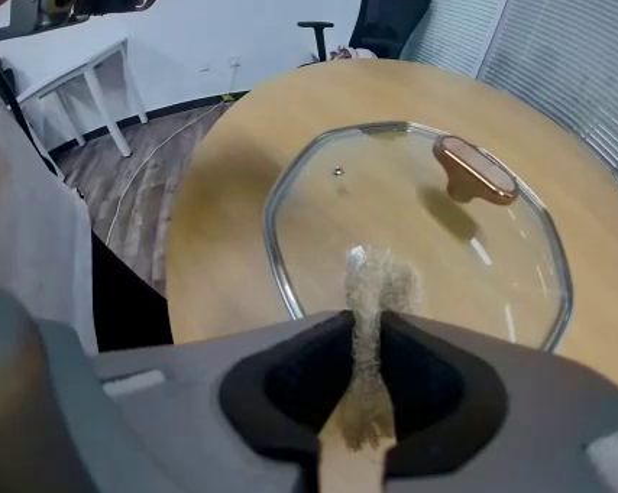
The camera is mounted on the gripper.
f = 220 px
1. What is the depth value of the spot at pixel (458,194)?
14.8 cm
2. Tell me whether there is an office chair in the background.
Yes, there is a dark office chair behind the table.
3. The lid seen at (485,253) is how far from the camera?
15.7 cm
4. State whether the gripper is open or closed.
The gripper is closed around a bristly object.
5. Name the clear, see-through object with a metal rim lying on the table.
A glass pot lid
